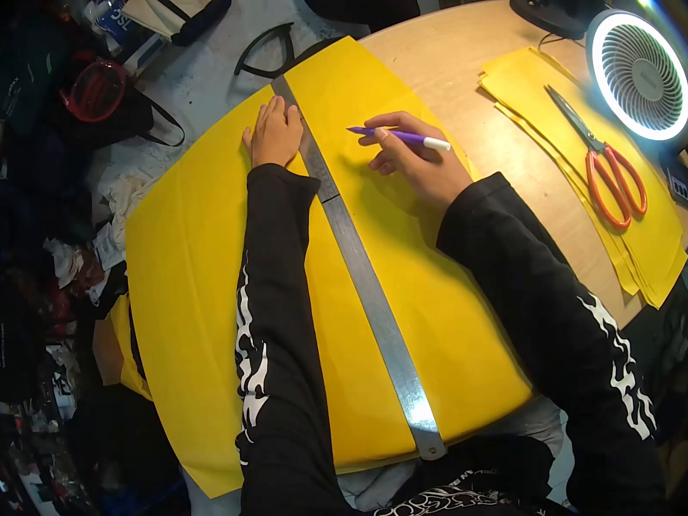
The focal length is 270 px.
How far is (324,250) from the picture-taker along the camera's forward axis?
12.05 inches

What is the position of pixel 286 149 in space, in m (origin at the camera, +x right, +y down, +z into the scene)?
(-0.073, -0.141, 0.318)

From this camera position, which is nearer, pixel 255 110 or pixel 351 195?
pixel 351 195

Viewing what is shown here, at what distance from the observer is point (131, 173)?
955mm

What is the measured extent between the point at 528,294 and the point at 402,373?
15.0 cm

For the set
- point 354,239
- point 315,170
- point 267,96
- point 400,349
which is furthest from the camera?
point 267,96

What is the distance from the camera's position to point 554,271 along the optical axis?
0.17 meters

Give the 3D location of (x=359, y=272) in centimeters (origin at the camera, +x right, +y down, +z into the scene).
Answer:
(1.6, 1.5, 28.5)

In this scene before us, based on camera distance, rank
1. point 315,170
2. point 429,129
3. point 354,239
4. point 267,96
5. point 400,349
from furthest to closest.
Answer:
point 267,96 > point 315,170 > point 354,239 > point 400,349 > point 429,129

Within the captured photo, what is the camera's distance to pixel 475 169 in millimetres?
259

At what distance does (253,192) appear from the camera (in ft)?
1.01

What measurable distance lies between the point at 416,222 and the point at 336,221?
0.302 ft

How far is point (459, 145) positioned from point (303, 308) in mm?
257

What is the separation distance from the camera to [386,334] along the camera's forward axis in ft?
0.87

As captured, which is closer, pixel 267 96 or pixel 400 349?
pixel 400 349

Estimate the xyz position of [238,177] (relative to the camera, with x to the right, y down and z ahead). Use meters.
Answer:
(-0.168, -0.130, 0.386)

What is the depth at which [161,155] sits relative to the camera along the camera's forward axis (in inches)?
40.49

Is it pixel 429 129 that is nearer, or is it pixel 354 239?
pixel 429 129

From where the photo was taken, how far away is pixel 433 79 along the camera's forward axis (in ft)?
0.96

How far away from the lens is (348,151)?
0.31 meters

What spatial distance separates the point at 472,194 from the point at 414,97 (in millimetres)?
185

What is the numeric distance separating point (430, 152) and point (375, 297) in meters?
0.15

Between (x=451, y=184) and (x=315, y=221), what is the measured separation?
0.17m
